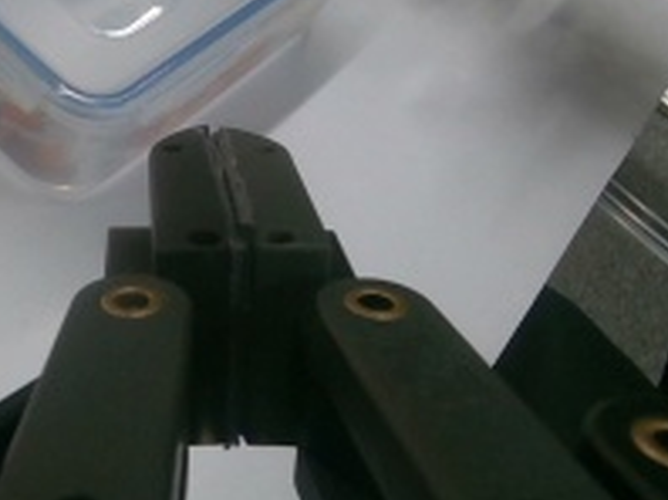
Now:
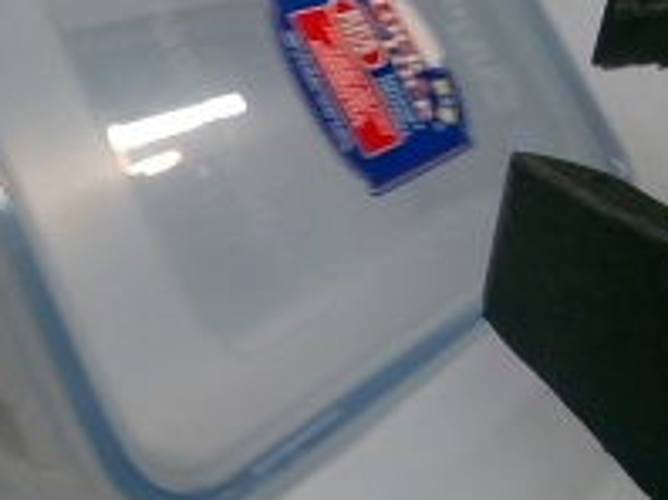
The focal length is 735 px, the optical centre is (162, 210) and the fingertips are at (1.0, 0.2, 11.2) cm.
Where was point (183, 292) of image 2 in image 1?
[80, 19]
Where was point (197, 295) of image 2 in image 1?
[88, 18]
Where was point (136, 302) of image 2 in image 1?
[55, 28]
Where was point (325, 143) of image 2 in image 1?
out of view
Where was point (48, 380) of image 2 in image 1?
[21, 69]
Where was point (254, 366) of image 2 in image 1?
[131, 42]
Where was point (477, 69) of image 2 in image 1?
out of view
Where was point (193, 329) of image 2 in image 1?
[90, 33]
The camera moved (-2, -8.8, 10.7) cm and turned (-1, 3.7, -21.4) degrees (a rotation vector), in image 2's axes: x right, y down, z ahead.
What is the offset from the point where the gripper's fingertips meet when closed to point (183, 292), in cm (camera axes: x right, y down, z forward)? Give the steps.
Match in image 1: (80, 19)
Lens distortion: small
Corrected for the turn = (80, 19) rotated by (1, -3.7, 21.4) degrees = (111, -21)
Parallax in y = -21 - 292 = -313 px
Pixels from centre = -21 - 210 = -231 px
Depth = (focal length * move down - pixels from centre * move ahead) / parallax = (735 * (-8.8) - (-231) * 10.7) / (-313) = (-6468 - (-2471.7)) / (-313) = -3996.3 / (-313) = 12.8 cm
Right of the camera = (x - centre x) * depth / focal length = (183 - 162) * 12.8 / 735 = 0.4 cm
Down from the camera = (y - centre y) * depth / focal length = (292 - 210) * 12.8 / 735 = 1.4 cm
From the fingertips = (right, down, depth) - fingertips = (0.4, 1.4, 12.8) - (1.0, 0.2, 11.2) = (-0.6, 1.2, 1.6) cm
Between the fingers? maybe
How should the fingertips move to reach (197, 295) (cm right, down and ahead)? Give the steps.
Match in image 1: (88, 18)
Lens distortion: small
Corrected for the turn = (88, 18) rotated by (1, -3.7, 21.4) degrees = (119, -19)
Parallax in y = -19 - 295 = -314 px
Pixels from centre = -19 - 210 = -229 px
Depth = (focal length * move down - pixels from centre * move ahead) / parallax = (735 * (-8.8) - (-229) * 10.7) / (-314) = (-6468 - (-2450.3)) / (-314) = -4017.7 / (-314) = 12.8 cm
Right of the camera = (x - centre x) * depth / focal length = (197 - 162) * 12.8 / 735 = 0.6 cm
Down from the camera = (y - centre y) * depth / focal length = (295 - 210) * 12.8 / 735 = 1.5 cm
From the fingertips = (right, down, depth) - fingertips = (0.6, 1.5, 12.8) - (1.0, 0.2, 11.2) = (-0.4, 1.3, 1.6) cm
Between the fingers? maybe
